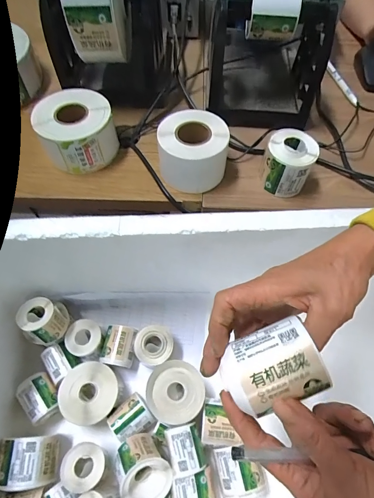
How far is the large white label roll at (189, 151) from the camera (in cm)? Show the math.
Endpoints: (193, 109), (193, 193)
Physical span: about 10.8 cm
Span in pixels = 193 - 109 = 84 px
Focal length: about 310 px
Distance from the camera = focal length * physical span / span in pixels = 310 * 10.8 / 84 = 39.9 cm
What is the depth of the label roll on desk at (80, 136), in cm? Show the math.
Endpoints: (32, 129), (115, 129)
Physical span: about 11.1 cm
Span in pixels = 115 - 32 = 83 px
Distance from the camera = focal length * physical span / span in pixels = 310 * 11.1 / 83 = 41.5 cm
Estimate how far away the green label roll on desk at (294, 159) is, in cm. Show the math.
Endpoints: (289, 128), (289, 197)
Physical span: about 8.8 cm
Span in pixels = 197 - 128 = 69 px
Distance from the camera = focal length * physical span / span in pixels = 310 * 8.8 / 69 = 39.5 cm
